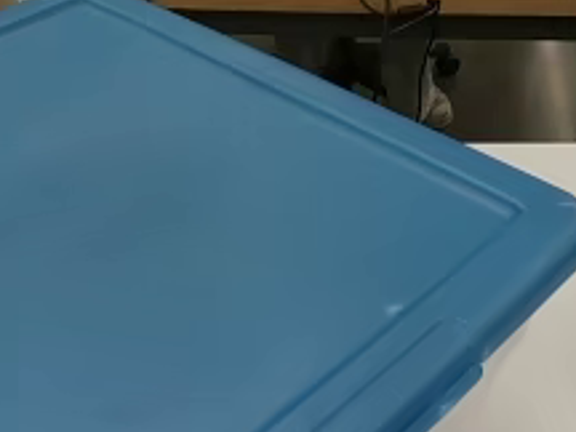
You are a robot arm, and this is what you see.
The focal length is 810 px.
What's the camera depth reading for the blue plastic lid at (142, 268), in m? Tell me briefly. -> About 0.4 m.
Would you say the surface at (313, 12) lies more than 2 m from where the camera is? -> No.
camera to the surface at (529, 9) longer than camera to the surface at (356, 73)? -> No.
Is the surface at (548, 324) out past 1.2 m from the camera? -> No.
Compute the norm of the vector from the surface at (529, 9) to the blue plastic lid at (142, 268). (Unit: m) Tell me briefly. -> My estimate is 1.0 m.
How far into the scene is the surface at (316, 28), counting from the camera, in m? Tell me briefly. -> 1.3 m from the camera.
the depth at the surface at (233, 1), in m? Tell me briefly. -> It's roughly 1.2 m from the lens.
